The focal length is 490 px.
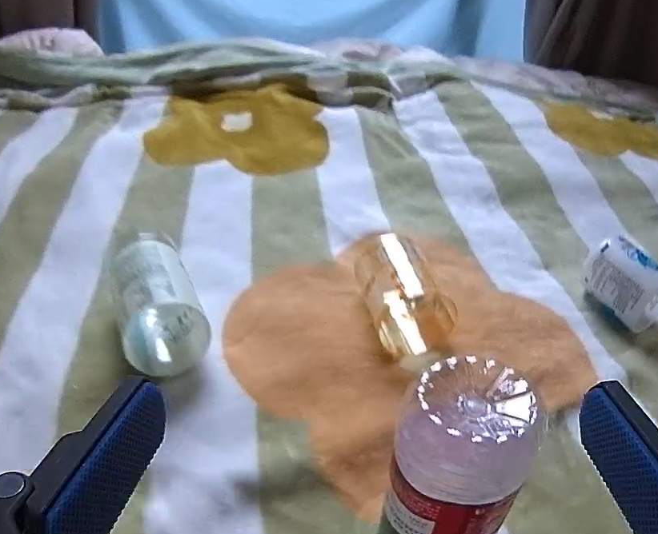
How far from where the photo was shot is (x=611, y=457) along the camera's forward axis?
0.086 meters

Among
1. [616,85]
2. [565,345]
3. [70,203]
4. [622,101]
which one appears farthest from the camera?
[616,85]

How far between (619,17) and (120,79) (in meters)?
1.114

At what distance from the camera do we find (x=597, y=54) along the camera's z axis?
1023 millimetres

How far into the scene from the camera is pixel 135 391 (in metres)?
0.103

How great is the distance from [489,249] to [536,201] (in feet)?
0.388

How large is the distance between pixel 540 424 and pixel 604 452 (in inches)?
3.72

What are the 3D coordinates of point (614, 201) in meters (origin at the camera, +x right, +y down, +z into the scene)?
(0.343, -0.077, 0.521)

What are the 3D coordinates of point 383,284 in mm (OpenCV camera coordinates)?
(39, 12, 354)

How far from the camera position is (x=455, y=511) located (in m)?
0.177

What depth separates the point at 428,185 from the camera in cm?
54.1

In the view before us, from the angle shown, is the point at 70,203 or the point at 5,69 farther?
the point at 5,69

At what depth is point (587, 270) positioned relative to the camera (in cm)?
38.7

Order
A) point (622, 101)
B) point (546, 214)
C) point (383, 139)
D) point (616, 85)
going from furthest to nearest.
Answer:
point (616, 85), point (622, 101), point (383, 139), point (546, 214)

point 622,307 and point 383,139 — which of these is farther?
point 383,139

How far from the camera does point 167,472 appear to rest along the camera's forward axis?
0.858 ft

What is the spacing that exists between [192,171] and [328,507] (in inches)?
15.56

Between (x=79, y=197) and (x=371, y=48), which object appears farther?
(x=371, y=48)

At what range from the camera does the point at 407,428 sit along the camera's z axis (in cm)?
18.4

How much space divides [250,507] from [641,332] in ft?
1.134

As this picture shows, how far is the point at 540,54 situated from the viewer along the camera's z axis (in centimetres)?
103.0

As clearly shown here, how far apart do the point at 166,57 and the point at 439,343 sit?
2.086 ft

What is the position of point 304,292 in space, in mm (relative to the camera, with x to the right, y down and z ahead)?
(-20, 20, 401)
